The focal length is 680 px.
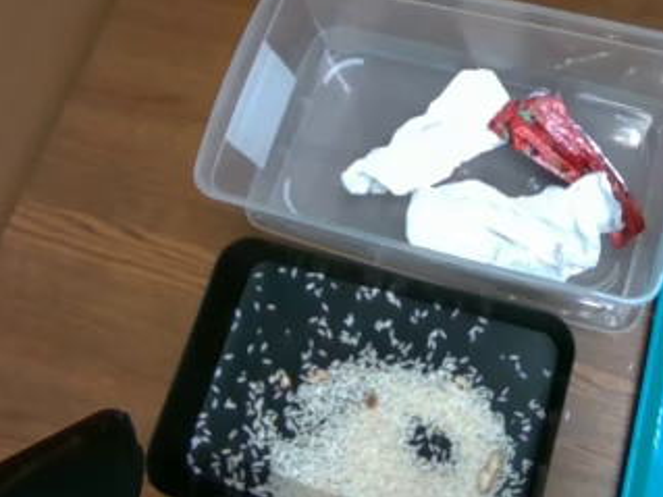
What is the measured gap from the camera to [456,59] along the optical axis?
539 mm

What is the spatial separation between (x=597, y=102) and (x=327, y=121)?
22.2 centimetres

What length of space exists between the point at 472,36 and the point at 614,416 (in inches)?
11.81

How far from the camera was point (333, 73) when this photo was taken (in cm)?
57.9

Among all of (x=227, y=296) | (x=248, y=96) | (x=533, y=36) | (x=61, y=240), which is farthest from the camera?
(x=61, y=240)

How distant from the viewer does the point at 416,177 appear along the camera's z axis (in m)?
0.507

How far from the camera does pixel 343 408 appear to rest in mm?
512

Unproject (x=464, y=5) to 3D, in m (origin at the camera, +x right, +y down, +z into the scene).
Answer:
(0.094, -0.173, 0.465)

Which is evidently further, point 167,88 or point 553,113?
point 167,88

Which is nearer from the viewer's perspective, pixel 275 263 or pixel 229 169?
pixel 229 169

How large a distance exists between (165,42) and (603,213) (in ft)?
1.380

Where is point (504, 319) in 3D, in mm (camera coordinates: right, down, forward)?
(128, 53, 493)

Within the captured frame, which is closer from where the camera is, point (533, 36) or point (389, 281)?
point (533, 36)

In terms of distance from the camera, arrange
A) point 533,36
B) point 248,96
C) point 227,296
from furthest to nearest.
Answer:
point 227,296, point 248,96, point 533,36

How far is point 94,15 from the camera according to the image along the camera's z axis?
65.4 centimetres

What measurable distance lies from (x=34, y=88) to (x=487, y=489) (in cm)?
49.3

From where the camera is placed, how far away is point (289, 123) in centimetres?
56.4

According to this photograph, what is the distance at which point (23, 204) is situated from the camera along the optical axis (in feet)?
2.079

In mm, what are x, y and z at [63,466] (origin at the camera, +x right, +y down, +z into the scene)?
(-30, 25, 87)

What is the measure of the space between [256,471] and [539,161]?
1.008 feet

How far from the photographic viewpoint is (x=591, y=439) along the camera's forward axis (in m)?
0.460

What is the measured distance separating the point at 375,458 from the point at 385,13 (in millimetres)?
331

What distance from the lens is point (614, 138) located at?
498mm
